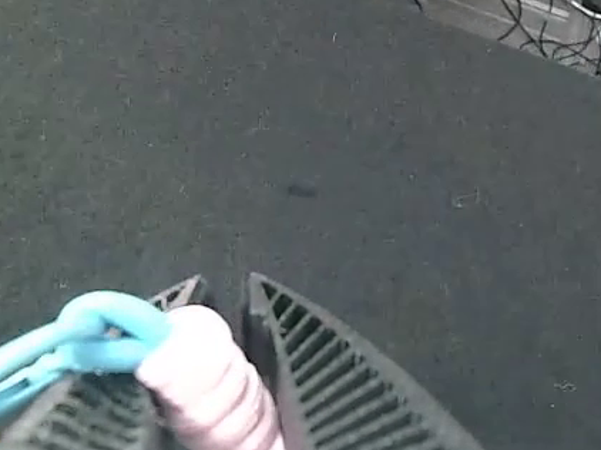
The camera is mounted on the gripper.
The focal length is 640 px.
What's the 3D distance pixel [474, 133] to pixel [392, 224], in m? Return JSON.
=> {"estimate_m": 0.068}
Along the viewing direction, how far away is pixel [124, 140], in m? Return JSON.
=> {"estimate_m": 0.283}
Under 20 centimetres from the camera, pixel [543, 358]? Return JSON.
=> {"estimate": false}
